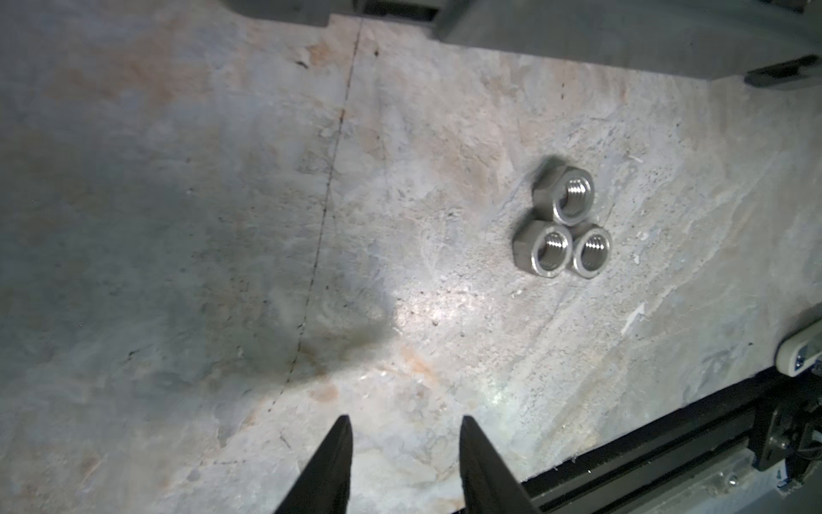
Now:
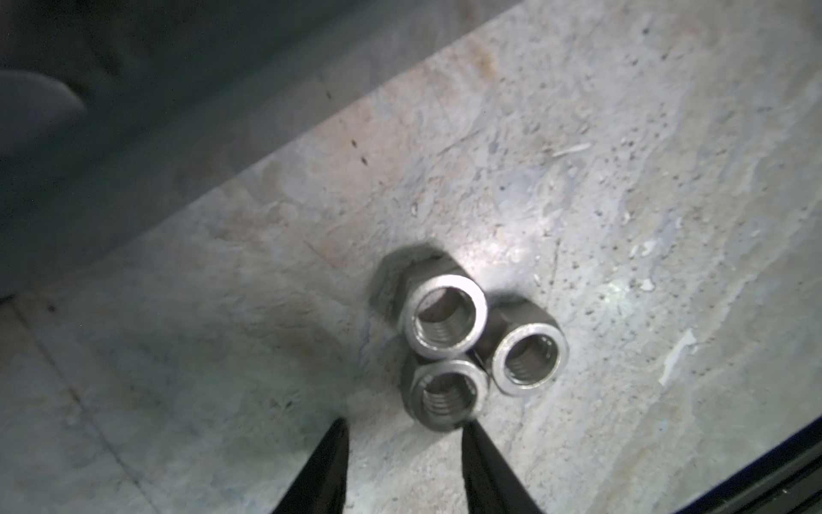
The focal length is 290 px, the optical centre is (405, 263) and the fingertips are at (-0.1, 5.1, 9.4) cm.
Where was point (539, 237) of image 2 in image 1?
[607, 196]
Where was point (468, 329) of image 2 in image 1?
[578, 213]
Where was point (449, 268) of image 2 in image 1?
[580, 175]
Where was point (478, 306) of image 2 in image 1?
[587, 203]
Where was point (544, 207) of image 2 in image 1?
[616, 180]
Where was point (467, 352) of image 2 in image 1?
[570, 227]
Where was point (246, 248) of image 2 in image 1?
[491, 99]
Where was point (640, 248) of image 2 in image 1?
[641, 234]
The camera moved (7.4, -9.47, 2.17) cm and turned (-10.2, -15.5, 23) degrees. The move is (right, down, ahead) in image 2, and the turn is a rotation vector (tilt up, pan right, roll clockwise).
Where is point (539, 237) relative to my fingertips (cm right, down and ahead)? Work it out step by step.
In image 1: (607, 196)
Lens distortion: small
With the camera's turn undone = (607, 196) rotated by (10.2, 15.5, -23) degrees = (707, -13)
Disparity in y = -13 - 237 = -250 px
Pixels from centre = -13 - 263 = -276 px
Depth = (focal length * move down - pixels from centre * move ahead) / disparity = (290 * (-9.47) - (-276) * 2.17) / (-250) = (-2746.3 - (-598.92)) / (-250) = -2147.38 / (-250) = 8.6 cm
Right of the camera = (x - centre x) * depth / focal length = (539 - 405) * 8.6 / 290 = 4.0 cm
Down from the camera = (y - centre y) * depth / focal length = (237 - 263) * 8.6 / 290 = -0.8 cm
Offset = (right, down, depth) - fingertips = (4.0, -0.8, 8.6) - (-0.1, 5.1, 9.4) = (4.1, -5.9, -0.8) cm
Is that point where the fingertips would close? no
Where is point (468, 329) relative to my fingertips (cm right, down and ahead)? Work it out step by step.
In image 1: (578, 213)
Lens distortion: small
With the camera's turn undone = (578, 213) rotated by (10.2, 15.5, -23) degrees = (667, 34)
Disparity in y = 34 - 329 = -295 px
Pixels from centre = 34 - 263 = -229 px
Depth = (focal length * move down - pixels from centre * move ahead) / disparity = (290 * (-9.47) - (-229) * 2.17) / (-295) = (-2746.3 - (-496.93)) / (-295) = -2249.37 / (-295) = 7.6 cm
Right of the camera = (x - centre x) * depth / focal length = (468 - 405) * 7.6 / 290 = 1.7 cm
Down from the camera = (y - centre y) * depth / focal length = (329 - 263) * 7.6 / 290 = 1.7 cm
Offset = (right, down, depth) - fingertips = (1.7, 1.7, 7.6) - (-0.1, 5.1, 9.4) = (1.8, -3.4, -1.8) cm
Is that point where the fingertips would close? no
